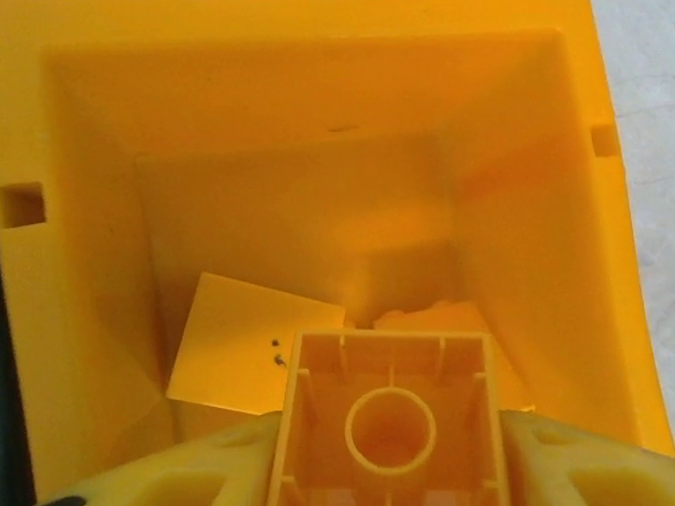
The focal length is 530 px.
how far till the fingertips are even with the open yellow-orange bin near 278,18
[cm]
3.8 cm
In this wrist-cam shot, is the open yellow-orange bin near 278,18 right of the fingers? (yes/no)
no
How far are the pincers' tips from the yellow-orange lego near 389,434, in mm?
4 mm
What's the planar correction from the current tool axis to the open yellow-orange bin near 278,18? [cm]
left: 2.2 cm and up: 6.7 cm
